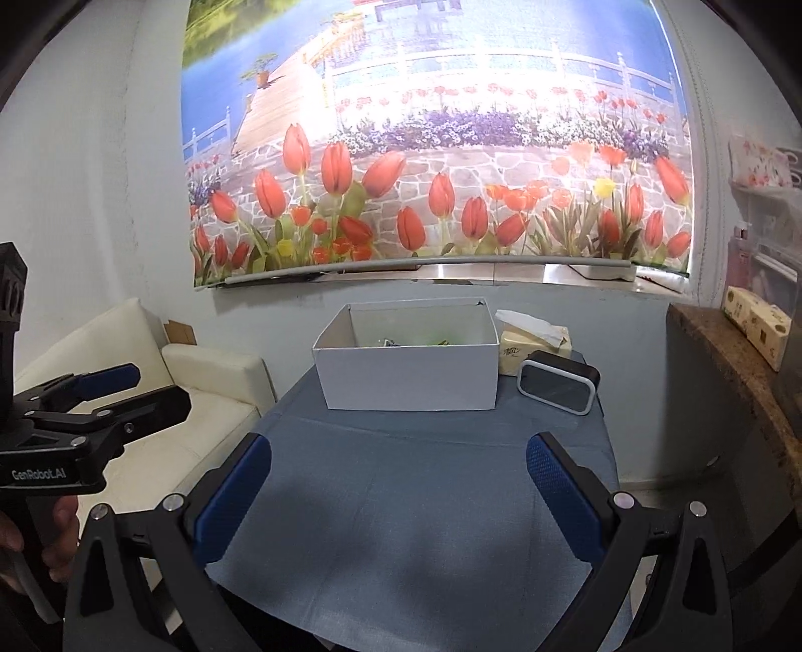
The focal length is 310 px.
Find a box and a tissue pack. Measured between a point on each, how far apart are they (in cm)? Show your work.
Box: at (408, 381), depth ≈ 47.0 cm
Tissue pack: at (535, 347), depth ≈ 50.1 cm
Offset in the image plane ≈ 23.1 cm
Depth offset = 50.1 − 47.0 = 3.1 cm
Distance = √(offset in the image plane² + depth offset²) = √(23.1² + 3.1²) = 23.3 cm
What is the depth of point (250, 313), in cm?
94.6
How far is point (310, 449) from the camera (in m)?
0.438
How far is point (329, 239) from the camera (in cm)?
71.0
